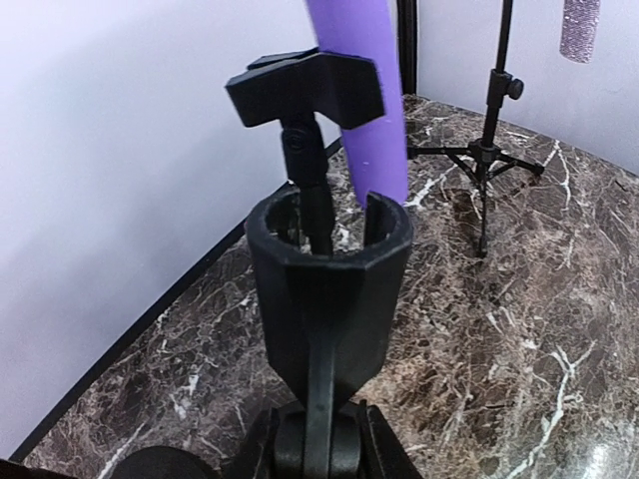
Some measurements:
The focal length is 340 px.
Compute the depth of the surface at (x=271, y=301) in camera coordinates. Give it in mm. I'd estimate 71 mm.
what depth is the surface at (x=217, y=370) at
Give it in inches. It's 11.2 in away.
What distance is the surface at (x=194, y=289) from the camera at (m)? 0.350 m from the camera.
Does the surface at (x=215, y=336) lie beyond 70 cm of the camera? No.
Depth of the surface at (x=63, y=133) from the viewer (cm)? It's 21.5 cm away.
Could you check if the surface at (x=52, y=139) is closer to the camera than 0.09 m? No.
